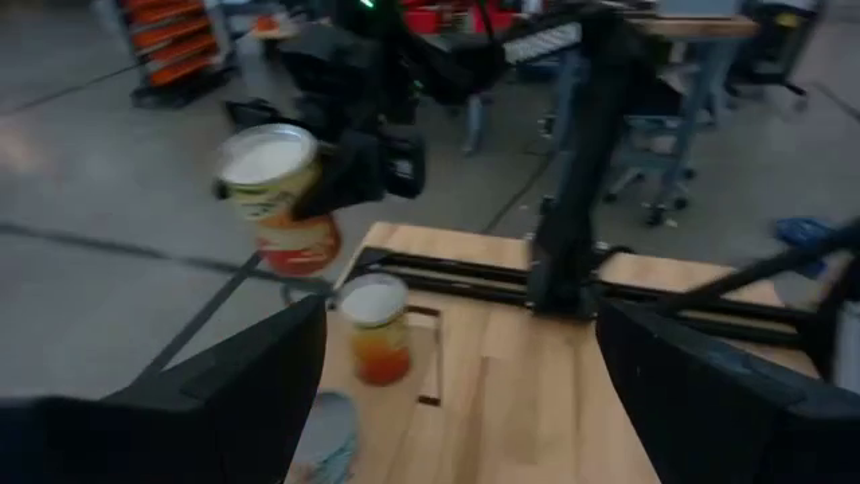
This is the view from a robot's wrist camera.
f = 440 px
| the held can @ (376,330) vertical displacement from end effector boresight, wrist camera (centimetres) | down: 15.6 |
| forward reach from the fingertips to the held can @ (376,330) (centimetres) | 25.8 |
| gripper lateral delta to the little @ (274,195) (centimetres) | left: 11.4 |
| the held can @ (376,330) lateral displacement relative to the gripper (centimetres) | left: 6.3 |
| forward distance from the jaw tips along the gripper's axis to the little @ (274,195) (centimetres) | 18.2 |
